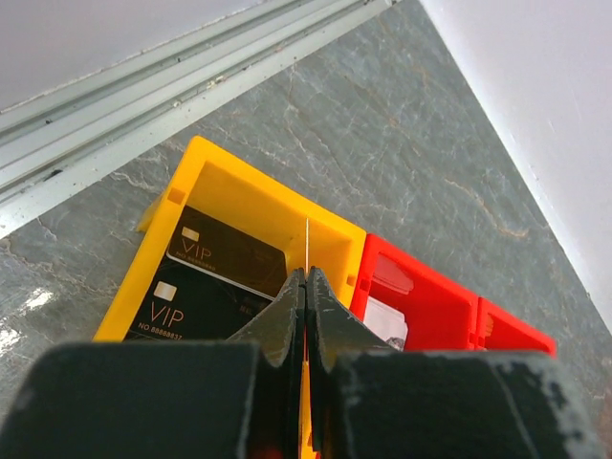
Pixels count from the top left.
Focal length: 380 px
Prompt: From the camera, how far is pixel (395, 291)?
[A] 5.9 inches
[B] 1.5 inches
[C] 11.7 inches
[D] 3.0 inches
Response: [C] 11.7 inches

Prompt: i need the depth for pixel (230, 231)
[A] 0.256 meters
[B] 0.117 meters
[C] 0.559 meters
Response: [A] 0.256 meters

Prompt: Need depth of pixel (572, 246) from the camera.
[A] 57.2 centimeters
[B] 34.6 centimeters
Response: [A] 57.2 centimeters

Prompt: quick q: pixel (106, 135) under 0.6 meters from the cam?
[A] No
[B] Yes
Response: [B] Yes

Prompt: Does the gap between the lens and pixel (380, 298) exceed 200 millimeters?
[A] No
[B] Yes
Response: [B] Yes

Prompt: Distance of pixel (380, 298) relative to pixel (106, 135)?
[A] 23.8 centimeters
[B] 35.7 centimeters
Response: [A] 23.8 centimeters

